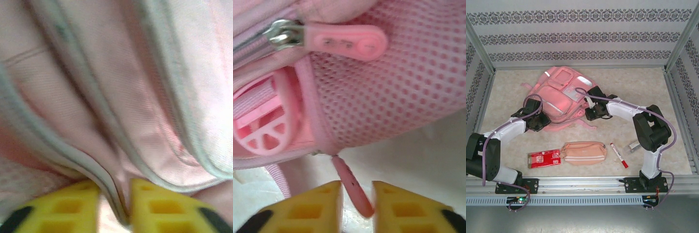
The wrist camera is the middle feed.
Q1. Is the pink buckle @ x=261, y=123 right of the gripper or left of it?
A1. Left

